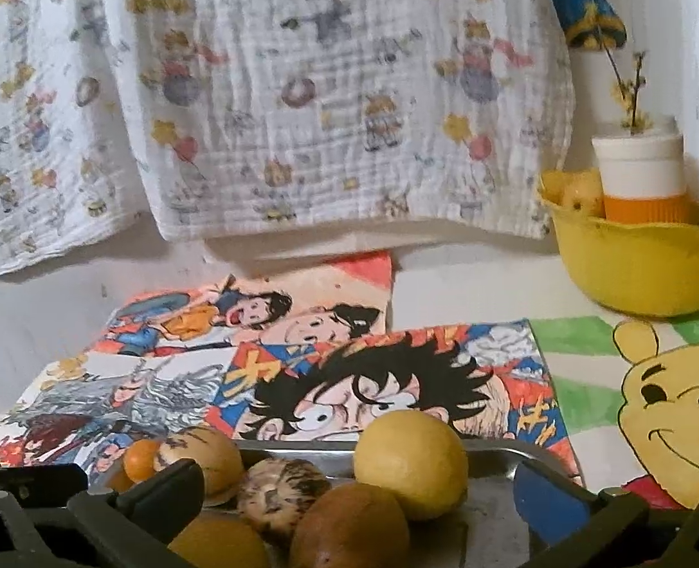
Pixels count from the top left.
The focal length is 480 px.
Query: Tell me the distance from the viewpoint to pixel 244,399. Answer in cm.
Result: 38.0 cm
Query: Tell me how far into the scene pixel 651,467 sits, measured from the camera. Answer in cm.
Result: 22.5 cm
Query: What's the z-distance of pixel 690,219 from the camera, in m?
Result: 0.339 m
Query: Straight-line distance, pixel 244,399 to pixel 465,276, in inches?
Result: 10.6 in
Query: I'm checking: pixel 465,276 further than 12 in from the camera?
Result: yep
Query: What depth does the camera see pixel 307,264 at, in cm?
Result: 57.4 cm
